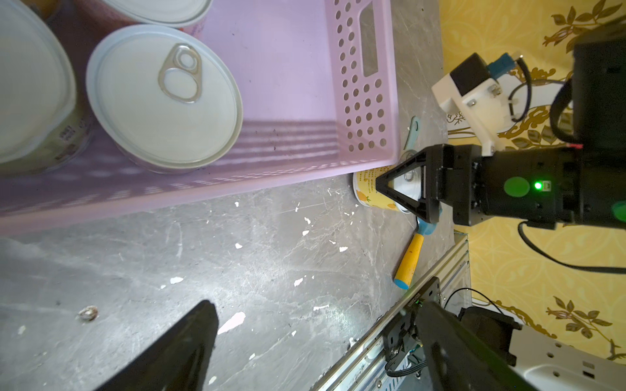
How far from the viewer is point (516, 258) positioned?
1.772ft

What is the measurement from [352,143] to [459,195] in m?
0.13

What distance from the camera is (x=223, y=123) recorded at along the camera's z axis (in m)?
0.14

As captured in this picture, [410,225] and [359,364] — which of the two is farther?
[410,225]

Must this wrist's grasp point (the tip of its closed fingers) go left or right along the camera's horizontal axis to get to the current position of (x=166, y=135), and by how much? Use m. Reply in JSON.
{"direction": "left", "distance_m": 0.085}

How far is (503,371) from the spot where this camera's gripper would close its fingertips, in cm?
6.3

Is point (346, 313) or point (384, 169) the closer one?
point (384, 169)

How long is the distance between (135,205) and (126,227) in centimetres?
8.6

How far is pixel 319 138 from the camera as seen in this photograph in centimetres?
27.4

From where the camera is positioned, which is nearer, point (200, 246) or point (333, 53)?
point (200, 246)

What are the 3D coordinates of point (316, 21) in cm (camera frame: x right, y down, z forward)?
(0.3, -19.5, 27.0)

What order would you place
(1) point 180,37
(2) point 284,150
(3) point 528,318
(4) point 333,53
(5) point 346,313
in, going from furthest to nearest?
(3) point 528,318 → (5) point 346,313 → (4) point 333,53 → (2) point 284,150 → (1) point 180,37

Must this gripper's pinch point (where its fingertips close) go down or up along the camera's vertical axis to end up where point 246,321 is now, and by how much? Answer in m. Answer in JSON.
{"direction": "down", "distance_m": 0.074}

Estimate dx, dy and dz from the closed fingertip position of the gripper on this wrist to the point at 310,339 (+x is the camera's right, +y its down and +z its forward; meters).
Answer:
(-0.005, 0.124, 0.175)

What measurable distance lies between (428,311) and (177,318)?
0.636ft

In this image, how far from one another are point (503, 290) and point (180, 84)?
2.590ft

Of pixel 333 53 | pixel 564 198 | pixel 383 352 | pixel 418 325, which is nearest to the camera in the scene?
pixel 418 325

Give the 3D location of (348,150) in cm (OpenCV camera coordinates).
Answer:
(4.4, -4.8, 28.4)

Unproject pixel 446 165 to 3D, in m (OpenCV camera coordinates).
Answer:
(0.117, -0.020, 0.195)

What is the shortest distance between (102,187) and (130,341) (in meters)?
0.11

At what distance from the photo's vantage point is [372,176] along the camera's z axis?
0.27 meters

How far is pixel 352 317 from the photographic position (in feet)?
1.05

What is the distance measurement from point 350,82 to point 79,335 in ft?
1.05

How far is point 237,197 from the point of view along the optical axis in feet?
0.70

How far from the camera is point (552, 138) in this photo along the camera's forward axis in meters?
0.46

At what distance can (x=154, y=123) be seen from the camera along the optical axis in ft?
0.40

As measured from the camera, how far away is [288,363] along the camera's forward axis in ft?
0.82
